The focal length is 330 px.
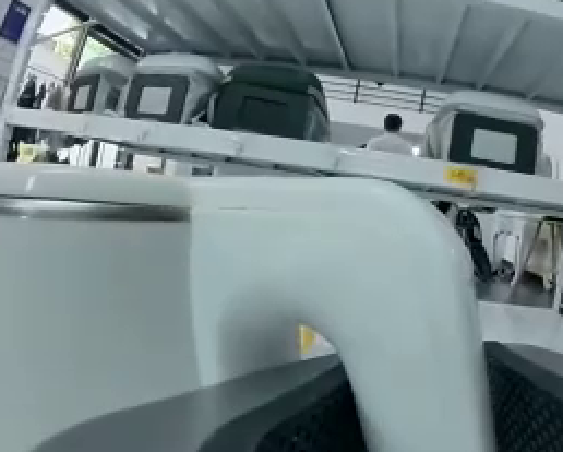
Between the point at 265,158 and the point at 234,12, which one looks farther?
the point at 234,12

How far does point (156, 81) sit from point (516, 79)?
1157mm

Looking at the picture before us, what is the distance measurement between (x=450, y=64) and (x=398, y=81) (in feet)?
0.845

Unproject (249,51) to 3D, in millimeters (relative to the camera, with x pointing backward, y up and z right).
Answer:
(-1247, 667, -161)

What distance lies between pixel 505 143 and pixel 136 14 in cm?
129.6

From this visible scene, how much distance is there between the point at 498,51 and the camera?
716 millimetres

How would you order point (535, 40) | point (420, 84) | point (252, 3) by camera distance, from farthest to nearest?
point (420, 84), point (252, 3), point (535, 40)

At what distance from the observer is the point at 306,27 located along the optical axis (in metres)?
0.954

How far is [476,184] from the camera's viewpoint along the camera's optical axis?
538mm

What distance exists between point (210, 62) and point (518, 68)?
96.0 cm

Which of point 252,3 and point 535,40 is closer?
point 535,40

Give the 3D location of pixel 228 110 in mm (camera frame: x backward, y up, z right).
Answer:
(-907, 305, -155)

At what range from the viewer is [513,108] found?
0.644 metres

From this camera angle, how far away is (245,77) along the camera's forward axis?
893mm

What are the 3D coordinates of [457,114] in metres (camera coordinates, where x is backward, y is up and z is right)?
(-0.692, 0.274, 0.413)

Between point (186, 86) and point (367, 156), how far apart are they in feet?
1.938

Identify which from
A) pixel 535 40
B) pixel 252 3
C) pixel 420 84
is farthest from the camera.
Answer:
pixel 420 84

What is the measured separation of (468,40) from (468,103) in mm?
234

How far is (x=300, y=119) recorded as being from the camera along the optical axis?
2.856 ft

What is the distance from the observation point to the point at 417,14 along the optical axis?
0.692 metres

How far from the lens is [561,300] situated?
943 millimetres

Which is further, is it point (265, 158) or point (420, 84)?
point (420, 84)

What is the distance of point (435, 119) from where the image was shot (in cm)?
74.9
